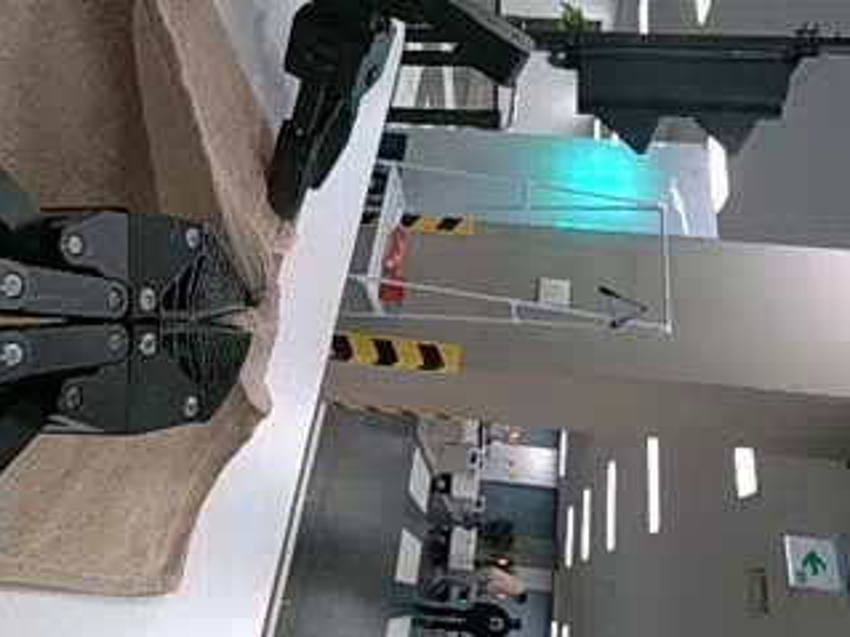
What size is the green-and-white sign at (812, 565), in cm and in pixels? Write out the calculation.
Real size ≈ 23.9 cm
Endpoints: (787, 565), (840, 565)
Size in pixels = 840 - 787 = 53 px
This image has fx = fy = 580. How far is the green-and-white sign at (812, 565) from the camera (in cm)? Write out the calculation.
Depth = focal length · real size / size in pixels = 580 · 23.9 / 53 = 261.5 cm
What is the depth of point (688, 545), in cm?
498.7
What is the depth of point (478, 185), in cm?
272.3
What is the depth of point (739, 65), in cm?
200.4
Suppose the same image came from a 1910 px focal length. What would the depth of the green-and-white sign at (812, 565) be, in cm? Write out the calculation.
Depth = focal length · real size / size in pixels = 1910 · 23.9 / 53 = 861.3 cm
